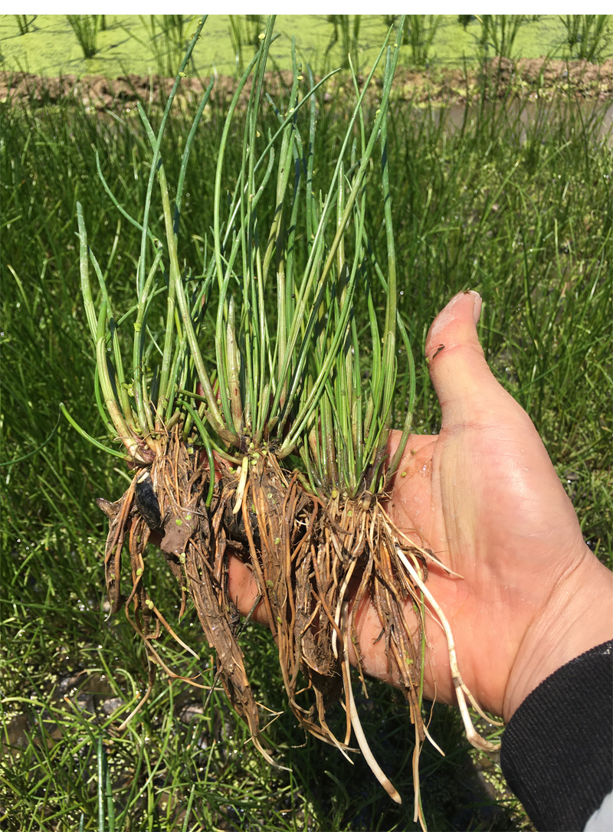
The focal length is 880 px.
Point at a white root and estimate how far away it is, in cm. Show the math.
Pixel: (453, 662)
Endpoints: (398, 545), (486, 751)
Size in pixels = sqrt((486 - 398)**2 + (751 - 545)**2) = 224 px
Real size ~ 8.6 cm
Distance from the camera = focal length * real size / size in pixels = 880 * 8.6 / 224 = 33.8 cm
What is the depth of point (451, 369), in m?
0.38
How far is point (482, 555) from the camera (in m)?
0.36
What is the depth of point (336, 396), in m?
0.37
